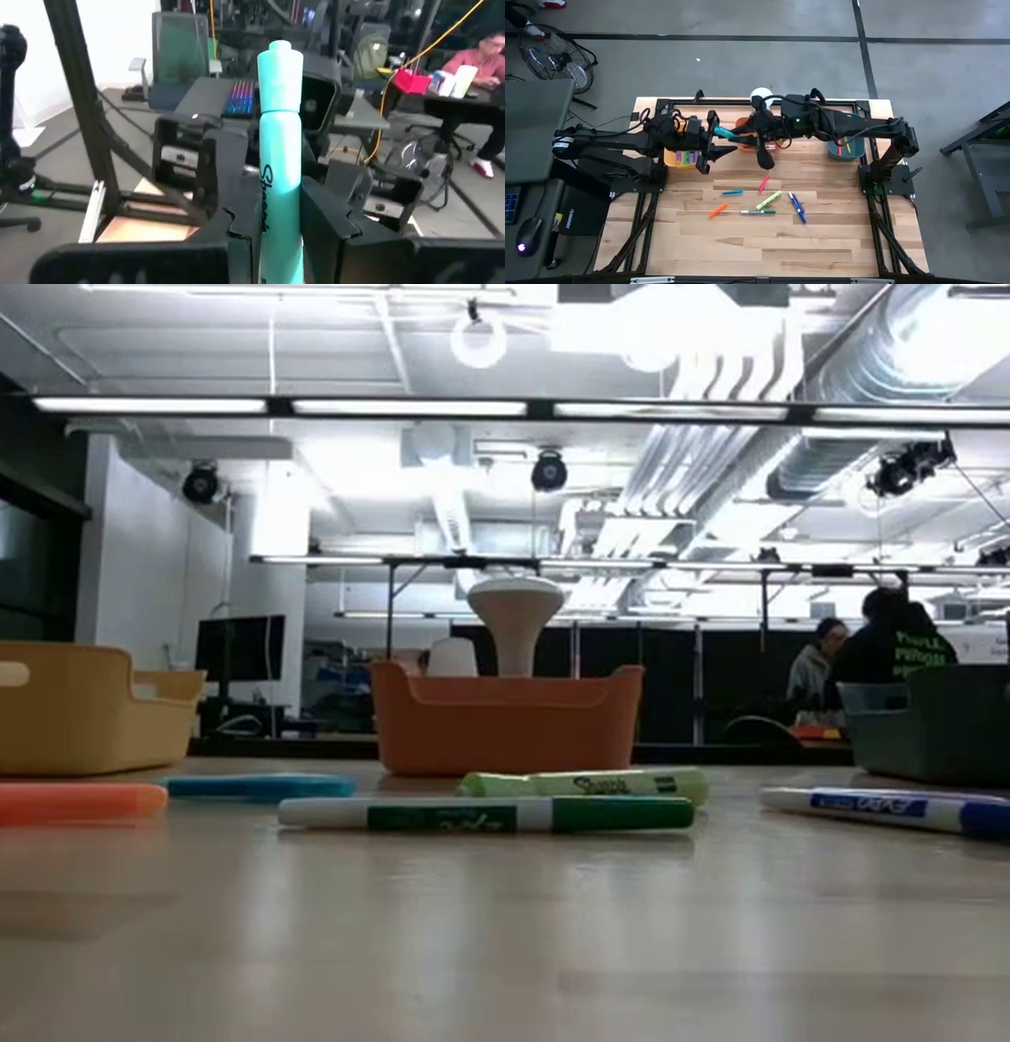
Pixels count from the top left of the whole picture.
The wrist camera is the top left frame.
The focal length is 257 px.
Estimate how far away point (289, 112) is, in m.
0.095
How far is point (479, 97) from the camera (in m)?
1.901
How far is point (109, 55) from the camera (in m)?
3.168
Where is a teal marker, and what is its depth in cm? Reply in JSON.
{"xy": [279, 135], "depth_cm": 9.3}
